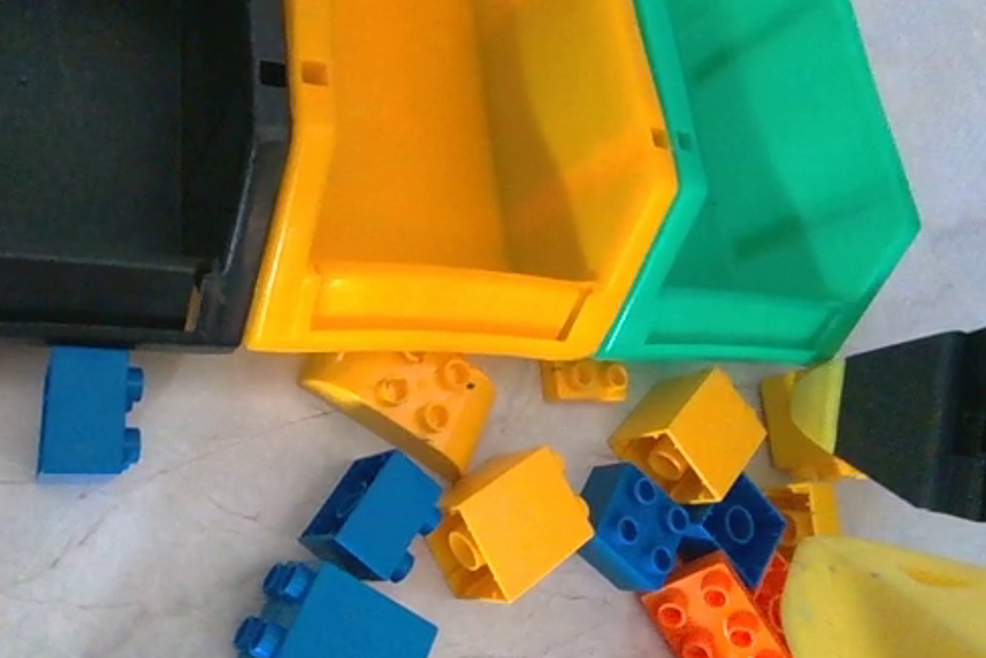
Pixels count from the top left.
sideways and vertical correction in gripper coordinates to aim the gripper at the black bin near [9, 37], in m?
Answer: 0.116 m to the left; 0.033 m up
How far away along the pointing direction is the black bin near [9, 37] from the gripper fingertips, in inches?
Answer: 7.4 in
